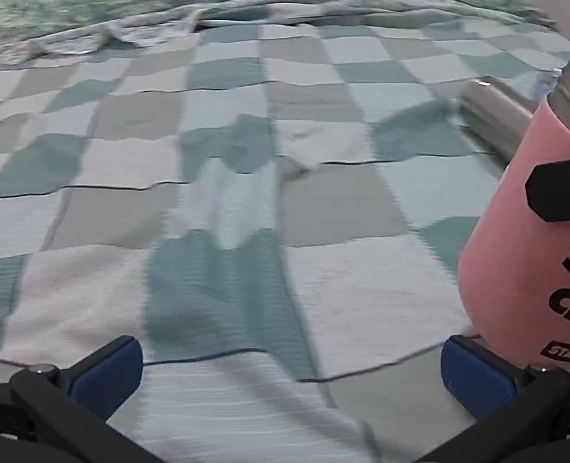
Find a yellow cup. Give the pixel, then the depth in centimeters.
This photo doesn't show any yellow cup.
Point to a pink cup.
535,245
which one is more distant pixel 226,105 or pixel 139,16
Pixel 139,16.
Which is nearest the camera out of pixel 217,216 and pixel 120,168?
Pixel 217,216.
